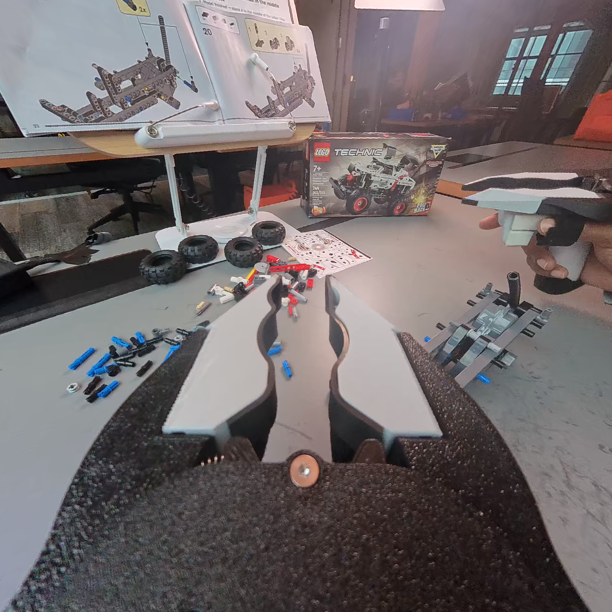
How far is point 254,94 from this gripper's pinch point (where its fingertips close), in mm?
343

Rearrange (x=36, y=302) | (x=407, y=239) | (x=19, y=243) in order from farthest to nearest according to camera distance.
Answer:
(x=19, y=243)
(x=407, y=239)
(x=36, y=302)

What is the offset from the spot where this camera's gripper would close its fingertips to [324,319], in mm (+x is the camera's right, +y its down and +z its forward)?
(21, 30, 142)

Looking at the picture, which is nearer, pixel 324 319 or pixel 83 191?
pixel 324 319

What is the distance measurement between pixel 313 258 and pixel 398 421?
1.165 feet

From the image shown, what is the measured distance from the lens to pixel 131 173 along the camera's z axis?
54.94 inches

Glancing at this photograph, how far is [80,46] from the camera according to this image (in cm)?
24.3

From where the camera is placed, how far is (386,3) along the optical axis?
49.8cm

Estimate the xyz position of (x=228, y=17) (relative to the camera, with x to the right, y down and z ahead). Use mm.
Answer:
(-98, -362, 321)

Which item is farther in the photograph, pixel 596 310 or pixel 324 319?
pixel 596 310

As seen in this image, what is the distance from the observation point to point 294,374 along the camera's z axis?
0.236 m

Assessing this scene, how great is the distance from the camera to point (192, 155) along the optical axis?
154.7 centimetres

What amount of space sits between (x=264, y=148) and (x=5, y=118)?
3711mm

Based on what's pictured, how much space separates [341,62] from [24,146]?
13.753ft

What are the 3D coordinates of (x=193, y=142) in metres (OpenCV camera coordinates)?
(-0.136, -0.198, 0.311)

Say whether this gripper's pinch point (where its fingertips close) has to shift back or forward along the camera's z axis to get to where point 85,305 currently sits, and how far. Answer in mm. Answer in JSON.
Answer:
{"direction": "forward", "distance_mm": 152}

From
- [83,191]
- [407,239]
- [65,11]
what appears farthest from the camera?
[83,191]

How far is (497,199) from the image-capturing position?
0.256 metres

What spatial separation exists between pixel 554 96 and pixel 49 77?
5.568 m

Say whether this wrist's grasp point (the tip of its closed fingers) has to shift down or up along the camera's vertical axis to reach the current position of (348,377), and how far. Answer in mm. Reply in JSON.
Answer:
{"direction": "down", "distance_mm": 36}

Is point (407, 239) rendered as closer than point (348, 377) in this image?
No

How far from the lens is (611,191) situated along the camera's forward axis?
22.8 cm

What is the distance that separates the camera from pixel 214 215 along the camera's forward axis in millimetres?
1673

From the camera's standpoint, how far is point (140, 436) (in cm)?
6.1

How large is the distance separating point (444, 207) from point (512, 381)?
493mm

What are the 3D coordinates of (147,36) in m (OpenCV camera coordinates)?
(-0.169, -0.287, 0.273)

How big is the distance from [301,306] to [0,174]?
1.605 m
